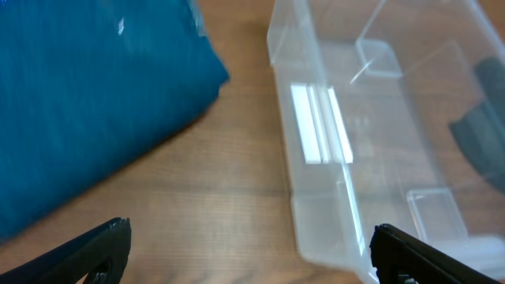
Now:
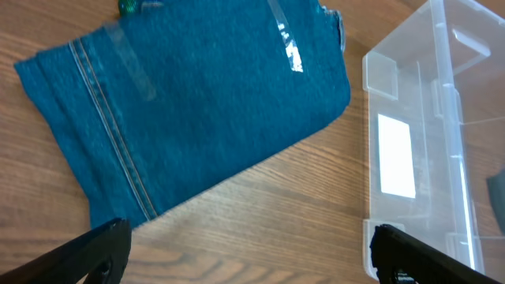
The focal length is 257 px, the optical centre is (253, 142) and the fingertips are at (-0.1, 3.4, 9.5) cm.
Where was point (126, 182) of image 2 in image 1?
out of view
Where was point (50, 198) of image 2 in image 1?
out of view
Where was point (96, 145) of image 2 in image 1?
out of view
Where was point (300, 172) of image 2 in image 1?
[200, 163]
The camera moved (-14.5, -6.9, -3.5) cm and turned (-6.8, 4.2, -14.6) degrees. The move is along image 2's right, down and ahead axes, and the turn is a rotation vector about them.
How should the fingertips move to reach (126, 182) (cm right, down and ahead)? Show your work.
In image 1: out of view, so can't triangulate
Estimated depth ~ 21.8 cm
Right of the camera = (x - centre x) * depth / focal length = (126 - 253) * 21.8 / 257 = -10.8 cm
Down from the camera = (y - centre y) * depth / focal length = (182 - 142) * 21.8 / 257 = 3.4 cm
From the fingertips = (right, down, depth) - fingertips = (-10.8, 3.4, 21.8) - (-0.1, 3.4, 9.5) = (-10.7, 0.0, 12.3) cm
Between the fingers? no
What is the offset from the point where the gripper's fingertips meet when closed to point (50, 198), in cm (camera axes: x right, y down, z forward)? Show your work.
In image 1: out of view, so can't triangulate
Estimated depth ~ 23.0 cm
Right of the camera ~ -18.4 cm
Down from the camera ~ 5.1 cm
From the fingertips = (right, down, depth) - fingertips = (-18.4, 5.1, 23.0) - (-0.1, 3.4, 9.5) = (-18.3, 1.7, 13.5) cm
Between the fingers? no
